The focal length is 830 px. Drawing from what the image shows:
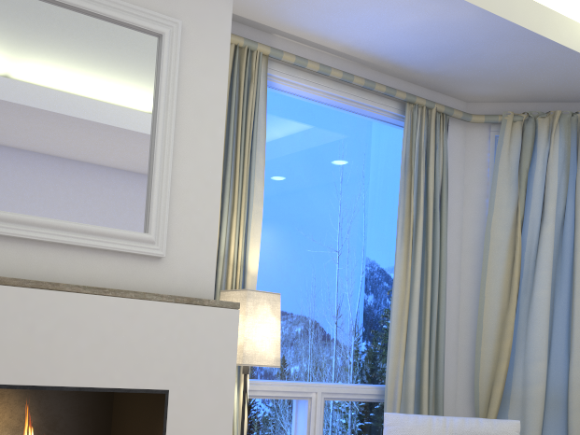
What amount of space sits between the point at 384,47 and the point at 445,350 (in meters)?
1.70

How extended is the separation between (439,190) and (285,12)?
1382mm

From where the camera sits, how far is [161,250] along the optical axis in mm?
3158

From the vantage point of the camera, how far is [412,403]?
4.28 m

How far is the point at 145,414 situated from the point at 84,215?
0.80 meters

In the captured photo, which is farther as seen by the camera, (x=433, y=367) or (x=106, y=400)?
(x=433, y=367)

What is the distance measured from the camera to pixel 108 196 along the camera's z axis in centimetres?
307

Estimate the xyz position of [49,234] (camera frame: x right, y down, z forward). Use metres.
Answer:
(-0.84, 0.06, 2.90)

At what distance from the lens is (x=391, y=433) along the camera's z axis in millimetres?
3789

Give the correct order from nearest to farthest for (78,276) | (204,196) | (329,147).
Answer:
(78,276) < (204,196) < (329,147)

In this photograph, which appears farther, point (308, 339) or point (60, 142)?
point (308, 339)

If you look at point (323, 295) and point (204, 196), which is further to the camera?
point (323, 295)

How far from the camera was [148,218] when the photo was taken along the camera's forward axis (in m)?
3.15

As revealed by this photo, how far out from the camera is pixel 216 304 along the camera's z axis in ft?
10.5

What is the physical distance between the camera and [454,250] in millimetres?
4755

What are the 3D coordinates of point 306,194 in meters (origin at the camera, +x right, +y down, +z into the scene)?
(0.09, -0.11, 4.25)

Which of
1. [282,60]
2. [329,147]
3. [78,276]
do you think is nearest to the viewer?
[78,276]

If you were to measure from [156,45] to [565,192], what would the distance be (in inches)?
99.8

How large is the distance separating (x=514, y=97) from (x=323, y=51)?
1236 millimetres

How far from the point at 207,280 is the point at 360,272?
4.34 feet

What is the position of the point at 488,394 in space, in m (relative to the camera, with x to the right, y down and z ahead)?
(1.11, 0.98, 4.54)

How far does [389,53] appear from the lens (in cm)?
429

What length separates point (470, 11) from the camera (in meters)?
3.76
